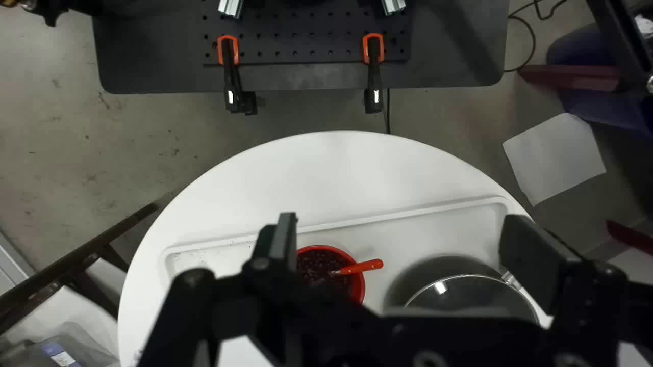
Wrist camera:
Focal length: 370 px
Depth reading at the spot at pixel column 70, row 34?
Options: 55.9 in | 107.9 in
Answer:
55.9 in
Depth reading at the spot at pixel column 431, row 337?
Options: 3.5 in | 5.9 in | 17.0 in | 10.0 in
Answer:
3.5 in
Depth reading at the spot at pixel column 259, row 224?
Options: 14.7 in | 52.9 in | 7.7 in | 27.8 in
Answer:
27.8 in
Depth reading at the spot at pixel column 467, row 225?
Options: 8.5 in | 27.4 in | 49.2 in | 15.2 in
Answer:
27.4 in
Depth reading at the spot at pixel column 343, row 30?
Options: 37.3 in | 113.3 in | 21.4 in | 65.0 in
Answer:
21.4 in
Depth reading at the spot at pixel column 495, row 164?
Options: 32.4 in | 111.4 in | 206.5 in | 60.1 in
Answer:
60.1 in
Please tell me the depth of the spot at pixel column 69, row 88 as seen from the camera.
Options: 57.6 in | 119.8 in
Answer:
57.6 in
